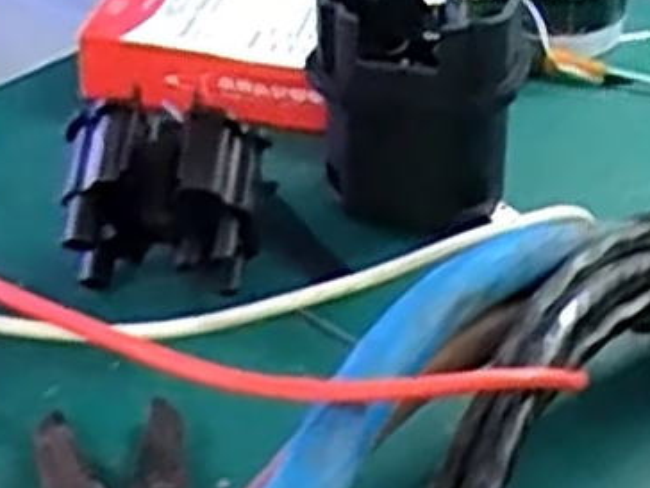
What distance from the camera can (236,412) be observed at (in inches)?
14.82

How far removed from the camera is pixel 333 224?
0.475 meters

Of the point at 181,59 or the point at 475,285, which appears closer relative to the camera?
the point at 475,285

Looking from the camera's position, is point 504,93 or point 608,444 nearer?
point 608,444

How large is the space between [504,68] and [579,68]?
0.499ft

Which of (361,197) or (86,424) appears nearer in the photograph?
(86,424)

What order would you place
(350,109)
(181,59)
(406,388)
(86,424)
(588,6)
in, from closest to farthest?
(406,388) → (86,424) → (350,109) → (181,59) → (588,6)

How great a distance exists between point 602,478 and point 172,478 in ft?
0.390

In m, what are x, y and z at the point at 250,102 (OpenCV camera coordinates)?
(-0.028, -0.054, 0.517)

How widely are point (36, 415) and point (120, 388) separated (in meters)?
0.024

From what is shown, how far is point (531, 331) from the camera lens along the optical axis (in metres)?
0.327

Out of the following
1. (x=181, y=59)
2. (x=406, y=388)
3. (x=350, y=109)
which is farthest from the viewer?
(x=181, y=59)

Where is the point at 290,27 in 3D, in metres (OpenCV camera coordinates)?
(-0.014, -0.088, 0.543)

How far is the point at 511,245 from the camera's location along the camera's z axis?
13.79 inches

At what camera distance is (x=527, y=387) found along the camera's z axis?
1.002ft

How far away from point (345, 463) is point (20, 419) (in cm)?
12.3

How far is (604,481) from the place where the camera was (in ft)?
1.197

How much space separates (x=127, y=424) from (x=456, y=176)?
15.7cm

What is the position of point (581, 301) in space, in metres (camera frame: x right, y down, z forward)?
(0.067, 0.015, 0.340)

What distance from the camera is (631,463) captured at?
0.372 meters

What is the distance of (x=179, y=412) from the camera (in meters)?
0.373

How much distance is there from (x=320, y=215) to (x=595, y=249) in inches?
5.30

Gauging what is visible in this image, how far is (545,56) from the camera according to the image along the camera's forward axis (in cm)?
56.2
